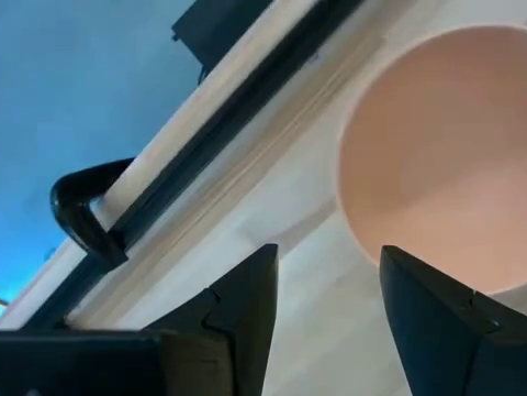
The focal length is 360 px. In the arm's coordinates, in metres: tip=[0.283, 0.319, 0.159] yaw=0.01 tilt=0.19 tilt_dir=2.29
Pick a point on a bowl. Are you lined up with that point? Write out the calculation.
Bowl: pixel (482, 165)
Spot straight below the gripper: (342, 200)
Gap right in the image ≈ 0.094 m
Gap up in the image ≈ 0.015 m
Image right, in the arm's axes = (cos(yaw), sin(yaw)) = (cos(0.01), sin(0.01)) = (1.000, 0.010)
Image up, in the arm's axes = (-sin(yaw), cos(yaw)) = (-0.010, 1.000)
Move = gap right * image right + gap up * image up = 0.094 * (1.000, 0.010) + 0.015 * (-0.010, 1.000) = (0.094, 0.016) m
Goal = tip + move = (0.283, 0.319) + (0.094, 0.016) = (0.377, 0.335) m
Distance to move = sqrt(0.094^2 + 0.016^2) = 0.095 m
Lined up (within 0.02 m)? 0.095 >= 0.02, so no
